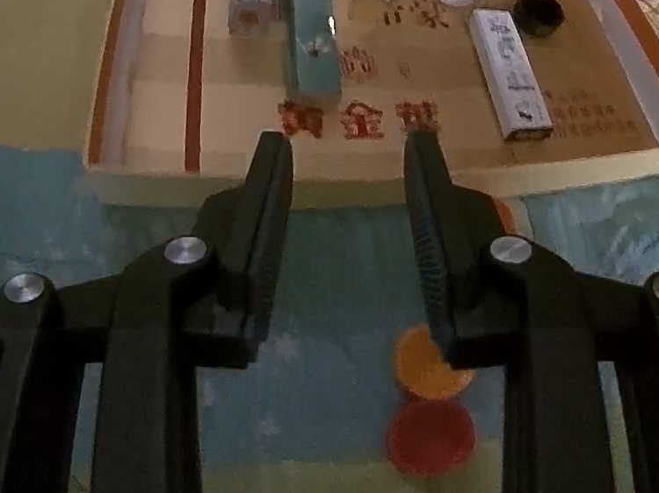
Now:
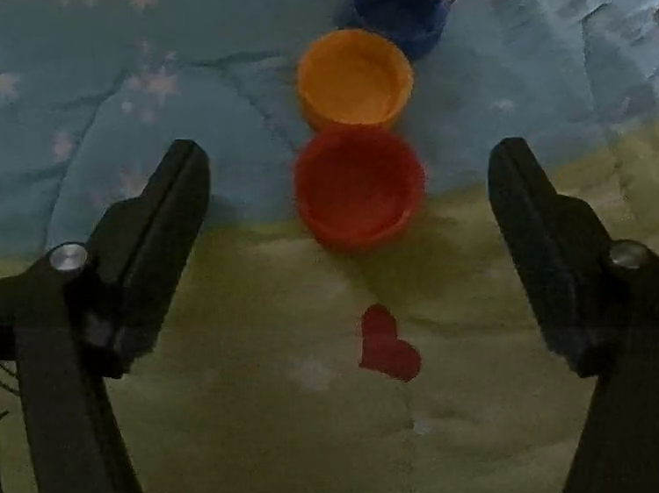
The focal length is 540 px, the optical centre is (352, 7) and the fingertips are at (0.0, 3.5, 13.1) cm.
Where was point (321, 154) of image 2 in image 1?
[406, 419]
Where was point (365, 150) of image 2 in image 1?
[438, 416]
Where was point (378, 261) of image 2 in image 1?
[438, 482]
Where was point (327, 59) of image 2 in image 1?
[418, 344]
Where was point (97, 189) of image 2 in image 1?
[237, 438]
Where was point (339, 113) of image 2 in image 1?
[423, 387]
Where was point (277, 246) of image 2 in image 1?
[366, 470]
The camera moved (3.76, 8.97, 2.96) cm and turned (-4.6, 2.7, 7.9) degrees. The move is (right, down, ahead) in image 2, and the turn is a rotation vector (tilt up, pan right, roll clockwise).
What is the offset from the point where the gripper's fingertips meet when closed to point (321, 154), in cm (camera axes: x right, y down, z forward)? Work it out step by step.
In image 1: (406, 419)
Lens distortion: too large to triangulate
Depth ≈ 12.5 cm
Right of the camera = (x - centre x) · depth / focal length = (321 - 352) · 12.5 / 540 = -0.7 cm
Down from the camera = (y - centre y) · depth / focal length = (154 - 7) · 12.5 / 540 = 3.4 cm
From the fingertips = (right, down, depth) - fingertips = (-0.7, 3.4, 12.5) - (0.0, 3.5, 13.1) = (-0.7, -0.1, -0.6) cm
Between the fingers? yes
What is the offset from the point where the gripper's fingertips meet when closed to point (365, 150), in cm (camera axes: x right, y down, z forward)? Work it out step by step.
In image 1: (438, 416)
Lens distortion: too large to triangulate
Depth ≈ 12.8 cm
Right of the camera = (x - centre x) · depth / focal length = (365 - 352) · 12.8 / 540 = 0.3 cm
Down from the camera = (y - centre y) · depth / focal length = (150 - 7) · 12.8 / 540 = 3.4 cm
From the fingertips = (right, down, depth) - fingertips = (0.3, 3.4, 12.8) - (0.0, 3.5, 13.1) = (0.3, -0.1, -0.3) cm
Between the fingers? yes
